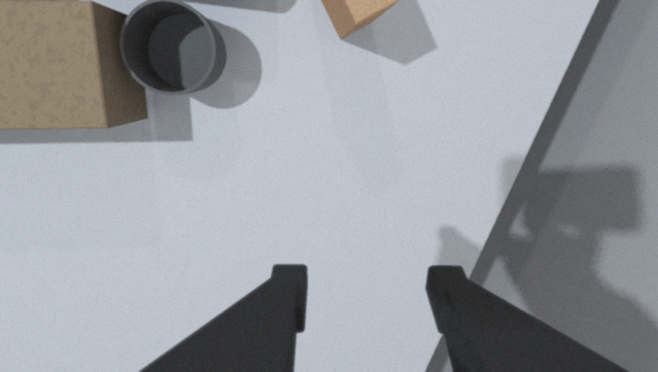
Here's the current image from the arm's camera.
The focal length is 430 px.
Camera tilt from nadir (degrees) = 14
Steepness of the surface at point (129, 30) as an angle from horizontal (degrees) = 89
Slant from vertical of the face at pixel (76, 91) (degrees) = 90
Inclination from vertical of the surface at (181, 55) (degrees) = 90
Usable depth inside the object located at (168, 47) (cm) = 3.6
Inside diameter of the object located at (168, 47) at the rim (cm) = 4.3
